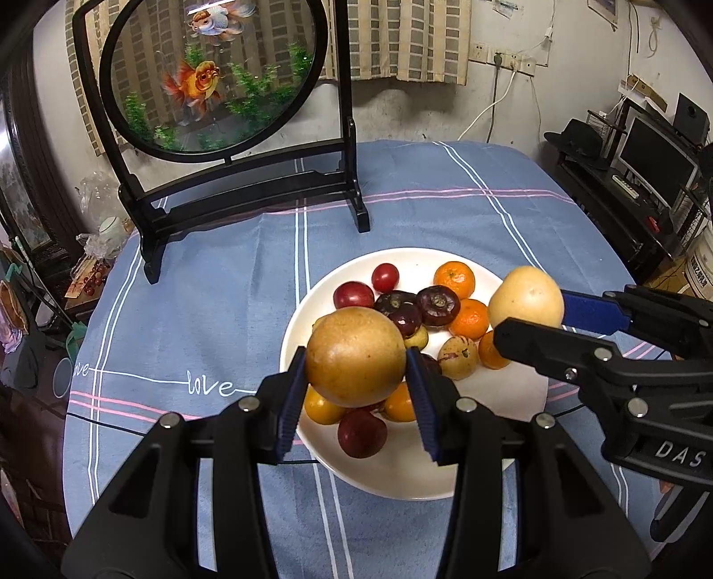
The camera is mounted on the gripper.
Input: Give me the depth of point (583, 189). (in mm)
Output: 765 millimetres
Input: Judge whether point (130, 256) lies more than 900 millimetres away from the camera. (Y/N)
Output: N
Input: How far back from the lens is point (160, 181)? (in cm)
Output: 90 centimetres
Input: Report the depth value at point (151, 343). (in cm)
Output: 27 centimetres
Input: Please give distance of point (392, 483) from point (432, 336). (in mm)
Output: 150 millimetres
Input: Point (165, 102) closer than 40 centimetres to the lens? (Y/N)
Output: Y
